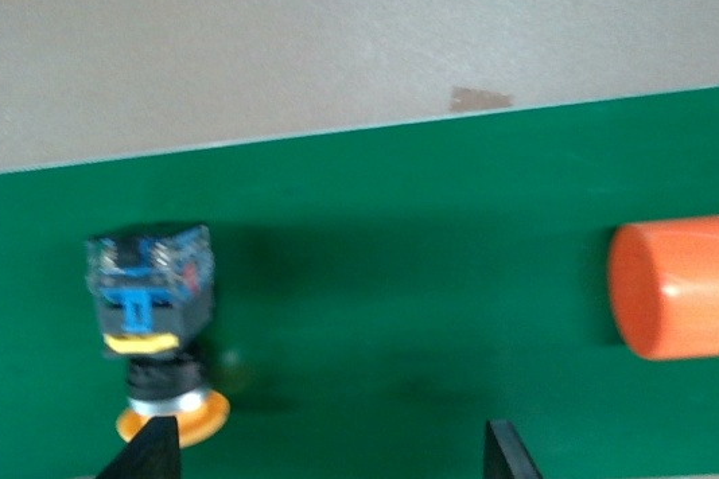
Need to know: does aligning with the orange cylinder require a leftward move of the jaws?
no

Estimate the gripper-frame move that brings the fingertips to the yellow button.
left: 6.4 cm, up: 2.6 cm, forward: 1.0 cm

